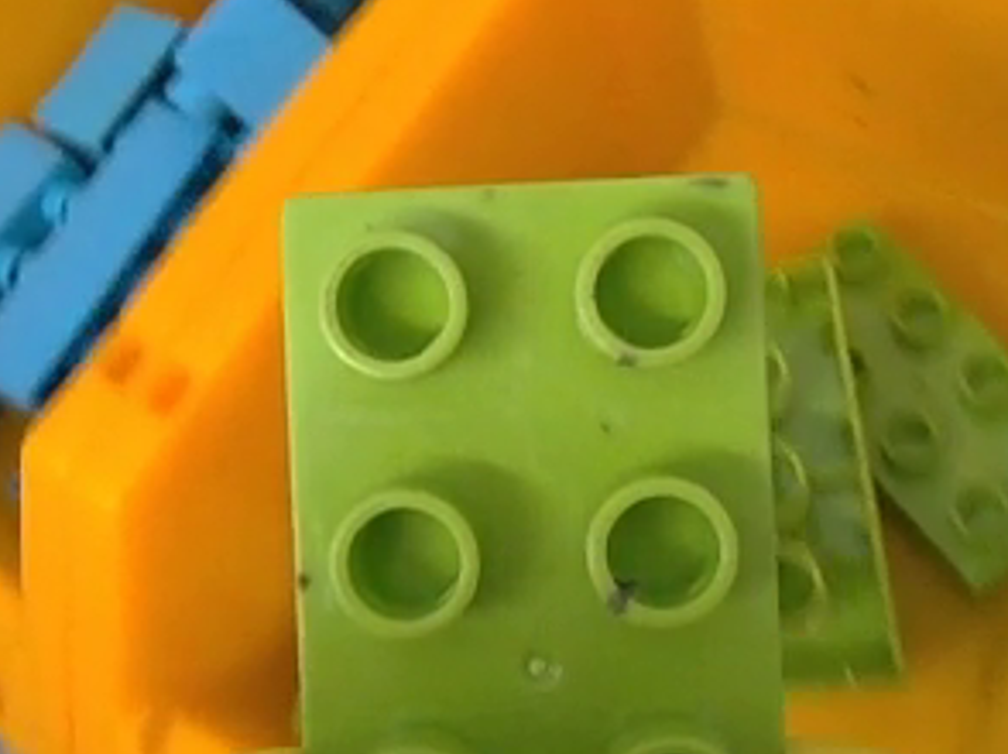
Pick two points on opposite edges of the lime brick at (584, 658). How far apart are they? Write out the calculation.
True size: about 3.0 cm
Opposite edges: (303, 670), (779, 651)
Size in the image = sqrt((779 - 303)^2 + (670 - 651)^2) = 476 px
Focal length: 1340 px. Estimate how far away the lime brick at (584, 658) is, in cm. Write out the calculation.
Depth = focal length * true size / size in the image = 1340 * 3.0 / 476 = 8.4 cm
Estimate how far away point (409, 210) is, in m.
0.088
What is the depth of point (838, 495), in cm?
21.3
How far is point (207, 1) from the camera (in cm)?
30.7
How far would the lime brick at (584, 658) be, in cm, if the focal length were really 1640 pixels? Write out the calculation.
Depth = focal length * true size / size in the image = 1640 * 3.0 / 476 = 10.3 cm
